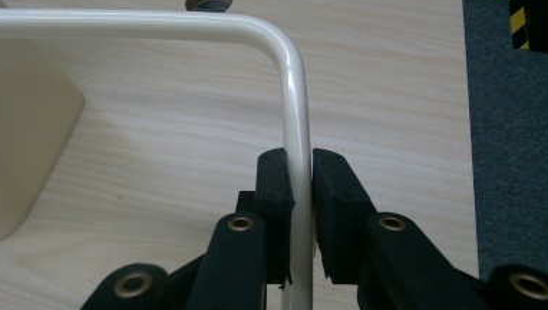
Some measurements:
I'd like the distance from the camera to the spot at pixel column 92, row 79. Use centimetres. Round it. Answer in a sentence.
The spot at pixel column 92, row 79 has a depth from the camera of 28 cm.
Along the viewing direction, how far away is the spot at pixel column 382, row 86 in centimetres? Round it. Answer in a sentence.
Relative to the camera, the spot at pixel column 382, row 86 sits at a depth of 26 cm.
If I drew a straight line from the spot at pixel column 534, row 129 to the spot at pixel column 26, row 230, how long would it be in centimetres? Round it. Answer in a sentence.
A straight line from the spot at pixel column 534, row 129 to the spot at pixel column 26, row 230 would be 120 cm long.
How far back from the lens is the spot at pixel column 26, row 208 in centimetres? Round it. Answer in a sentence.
In this image, the depth of the spot at pixel column 26, row 208 is roughly 23 cm.
